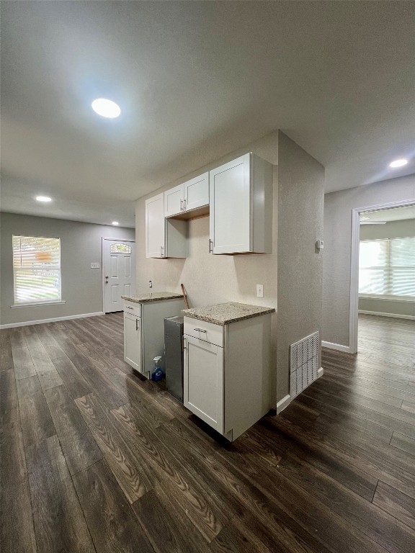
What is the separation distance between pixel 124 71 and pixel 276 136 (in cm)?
128

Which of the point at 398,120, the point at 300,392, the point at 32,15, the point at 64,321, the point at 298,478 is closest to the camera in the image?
the point at 32,15

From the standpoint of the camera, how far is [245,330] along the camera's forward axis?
5.82 ft

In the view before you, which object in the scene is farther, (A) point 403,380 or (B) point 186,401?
(A) point 403,380

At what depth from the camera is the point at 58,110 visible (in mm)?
1705

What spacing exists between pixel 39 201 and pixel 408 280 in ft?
28.3

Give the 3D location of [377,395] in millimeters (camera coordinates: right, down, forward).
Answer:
(1767, 1242, 2291)

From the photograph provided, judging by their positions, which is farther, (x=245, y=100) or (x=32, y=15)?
(x=245, y=100)

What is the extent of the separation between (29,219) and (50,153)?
3652mm

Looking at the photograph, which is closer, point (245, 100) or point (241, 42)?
point (241, 42)

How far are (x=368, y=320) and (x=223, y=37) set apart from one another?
631 centimetres

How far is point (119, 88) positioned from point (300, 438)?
9.45 feet

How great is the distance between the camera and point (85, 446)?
1.66 metres

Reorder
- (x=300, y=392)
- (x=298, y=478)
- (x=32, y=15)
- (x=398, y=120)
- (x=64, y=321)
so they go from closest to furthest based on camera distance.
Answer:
1. (x=32, y=15)
2. (x=298, y=478)
3. (x=398, y=120)
4. (x=300, y=392)
5. (x=64, y=321)

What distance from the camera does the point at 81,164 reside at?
2633mm

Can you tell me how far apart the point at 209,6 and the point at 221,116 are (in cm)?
77

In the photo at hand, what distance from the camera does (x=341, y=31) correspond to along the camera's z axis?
44.2 inches

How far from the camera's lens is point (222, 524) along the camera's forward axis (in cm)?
115

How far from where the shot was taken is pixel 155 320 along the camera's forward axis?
8.80 feet

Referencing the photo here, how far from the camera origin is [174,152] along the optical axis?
2.37m

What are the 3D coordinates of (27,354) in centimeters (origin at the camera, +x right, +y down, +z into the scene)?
(-279, 121, 341)

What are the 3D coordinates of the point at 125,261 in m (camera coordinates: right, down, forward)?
(-2.49, -0.45, 6.70)

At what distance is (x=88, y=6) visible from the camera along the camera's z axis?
101 cm
